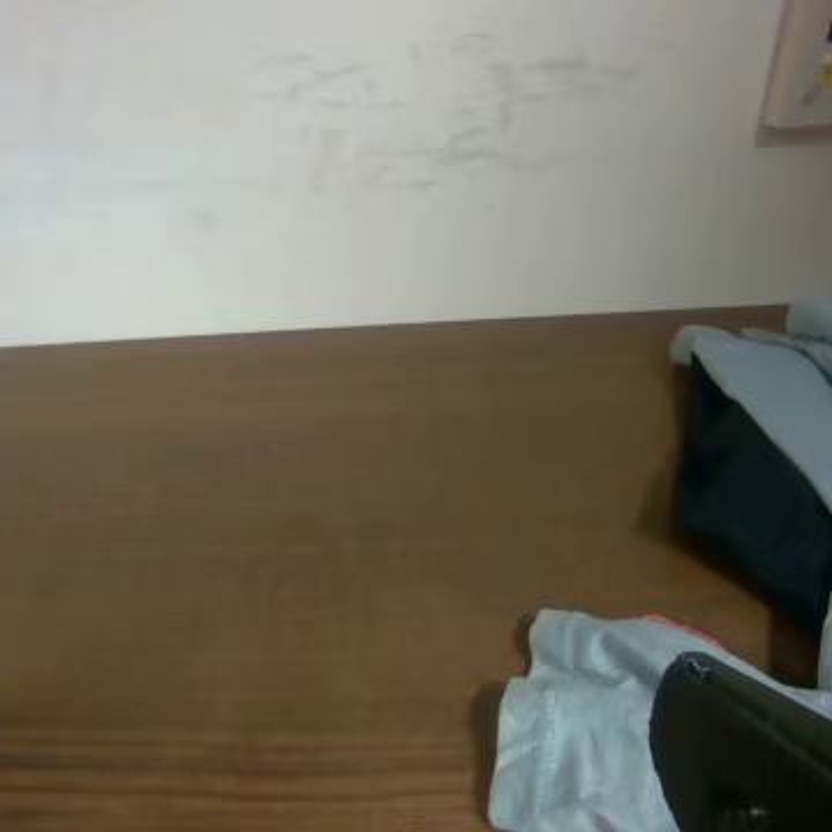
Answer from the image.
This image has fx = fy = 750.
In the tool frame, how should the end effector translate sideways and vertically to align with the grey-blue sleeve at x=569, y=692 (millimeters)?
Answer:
right by 91 millimeters; down by 126 millimeters
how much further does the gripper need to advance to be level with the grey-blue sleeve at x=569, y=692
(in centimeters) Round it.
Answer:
13 centimeters
